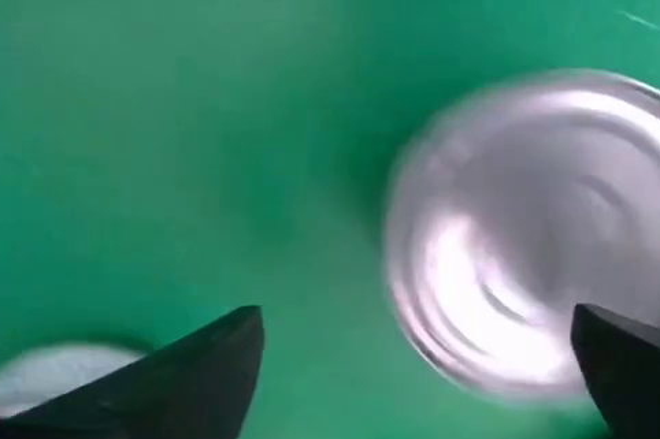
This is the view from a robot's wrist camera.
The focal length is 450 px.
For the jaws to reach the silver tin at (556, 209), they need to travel 4.6 cm to the right, 1.8 cm up and 4.2 cm forward.
